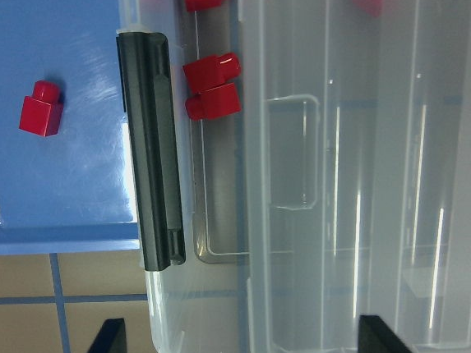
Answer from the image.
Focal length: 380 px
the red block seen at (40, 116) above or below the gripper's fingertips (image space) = above
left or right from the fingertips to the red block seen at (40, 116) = left
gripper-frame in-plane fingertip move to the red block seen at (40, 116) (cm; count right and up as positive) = [-19.3, 10.5]
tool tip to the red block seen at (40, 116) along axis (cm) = 25.3
